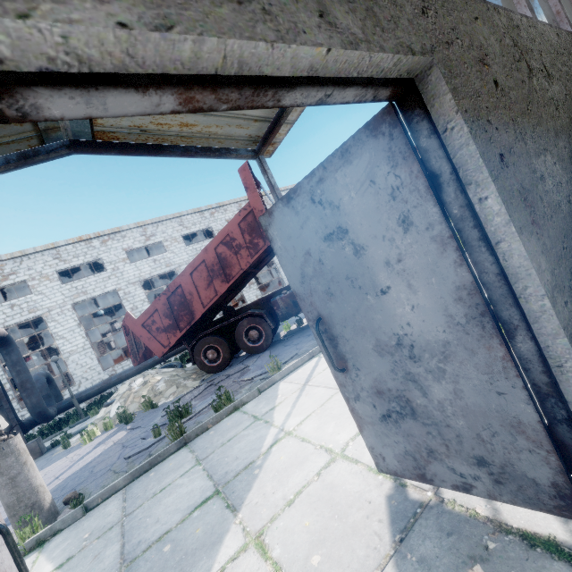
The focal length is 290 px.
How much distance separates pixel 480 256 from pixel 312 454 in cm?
260

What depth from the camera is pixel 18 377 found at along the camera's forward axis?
40.6ft

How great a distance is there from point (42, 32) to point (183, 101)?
1.00ft

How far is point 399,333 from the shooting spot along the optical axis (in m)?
1.69

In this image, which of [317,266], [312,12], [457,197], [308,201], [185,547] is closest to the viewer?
[312,12]

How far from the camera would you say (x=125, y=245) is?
72.8 feet

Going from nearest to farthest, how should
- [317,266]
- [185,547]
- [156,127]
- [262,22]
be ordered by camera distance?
[262,22], [317,266], [156,127], [185,547]

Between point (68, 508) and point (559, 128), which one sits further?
point (68, 508)

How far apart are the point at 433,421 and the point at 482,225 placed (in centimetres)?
118

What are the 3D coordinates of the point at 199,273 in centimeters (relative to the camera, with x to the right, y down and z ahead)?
(-283, -43, 938)

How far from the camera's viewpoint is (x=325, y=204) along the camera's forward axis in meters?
1.75

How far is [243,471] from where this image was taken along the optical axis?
10.7 feet

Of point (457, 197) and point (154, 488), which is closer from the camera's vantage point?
point (457, 197)

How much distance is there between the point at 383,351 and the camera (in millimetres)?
1808

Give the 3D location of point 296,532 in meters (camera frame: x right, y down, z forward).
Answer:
(0.08, 1.85, 2.15)

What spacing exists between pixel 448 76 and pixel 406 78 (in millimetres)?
170

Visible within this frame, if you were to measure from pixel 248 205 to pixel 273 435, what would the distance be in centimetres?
717

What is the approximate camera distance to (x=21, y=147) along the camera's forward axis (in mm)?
1843

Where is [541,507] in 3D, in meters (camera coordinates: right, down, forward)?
(1.30, 1.13, 1.46)

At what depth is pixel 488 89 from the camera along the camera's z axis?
1.40 m

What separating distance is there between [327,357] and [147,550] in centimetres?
261

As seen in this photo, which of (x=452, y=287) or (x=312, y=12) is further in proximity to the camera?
(x=452, y=287)

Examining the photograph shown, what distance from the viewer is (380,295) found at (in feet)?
5.56
